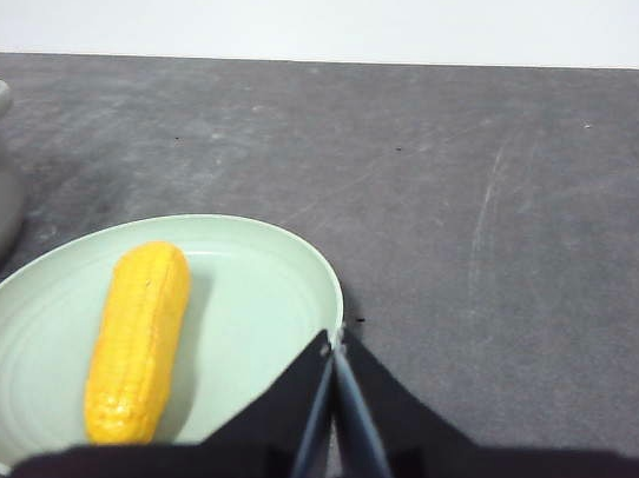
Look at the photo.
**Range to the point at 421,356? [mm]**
286 millimeters

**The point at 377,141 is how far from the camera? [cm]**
52.2 centimeters

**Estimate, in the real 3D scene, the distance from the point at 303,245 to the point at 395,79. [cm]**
42.2 centimeters

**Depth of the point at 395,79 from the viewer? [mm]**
682 millimeters

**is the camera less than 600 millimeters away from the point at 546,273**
yes

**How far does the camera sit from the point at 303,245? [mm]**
332 millimeters

